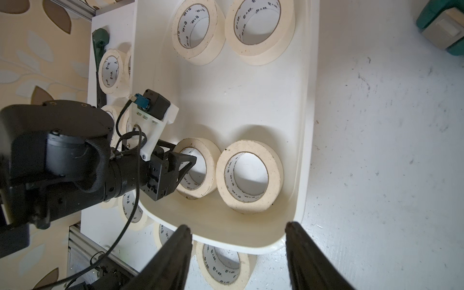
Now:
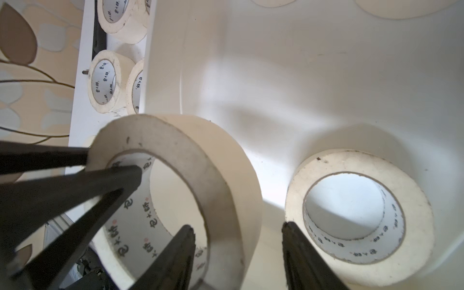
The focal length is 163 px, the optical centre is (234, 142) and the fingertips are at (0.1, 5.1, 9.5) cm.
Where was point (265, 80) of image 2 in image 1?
[205, 106]
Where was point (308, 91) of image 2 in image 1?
[226, 108]
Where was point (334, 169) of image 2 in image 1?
[233, 153]
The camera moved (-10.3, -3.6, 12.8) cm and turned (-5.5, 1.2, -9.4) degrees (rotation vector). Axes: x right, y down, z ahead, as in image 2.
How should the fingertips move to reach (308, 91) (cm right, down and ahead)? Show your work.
In image 1: (226, 108)
Lens distortion: small
Without the rotation = (226, 108) rotated by (5.5, -1.2, 9.4) degrees = (229, 90)
Shift in x = 229 - 308 = -79 px
Pixels from centre = 229 - 234 = -5 px
Depth = (focal length × move right - pixels from centre × move ahead) / shift = (163 × (-10.3) - (-5) × 12.8) / (-79) = (-1678.9 - (-64)) / (-79) = -1614.9 / (-79) = 20.4 cm
Right of the camera ≈ 9.2 cm
Down from the camera ≈ -6.0 cm
Offset = (right, down, depth) - fingertips = (9.2, -6.0, 20.4) - (0.1, 5.1, 9.5) = (9.1, -11.1, 10.9) cm
Between the fingers? no
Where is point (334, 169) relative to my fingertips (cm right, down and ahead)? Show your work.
In image 1: (233, 153)
Lens distortion: small
Without the rotation = (233, 153) rotated by (5.5, -1.2, 9.4) degrees = (229, 137)
Shift in x = 229 - 334 = -105 px
Pixels from centre = 229 - 234 = -5 px
Depth = (focal length × move right - pixels from centre × move ahead) / shift = (163 × (-10.3) - (-5) × 12.8) / (-105) = (-1678.9 - (-64)) / (-105) = -1614.9 / (-105) = 15.4 cm
Right of the camera ≈ 9.4 cm
Down from the camera ≈ 2.4 cm
Offset = (right, down, depth) - fingertips = (9.4, 2.4, 15.4) - (0.1, 5.1, 9.5) = (9.3, -2.7, 5.9) cm
Between the fingers? no
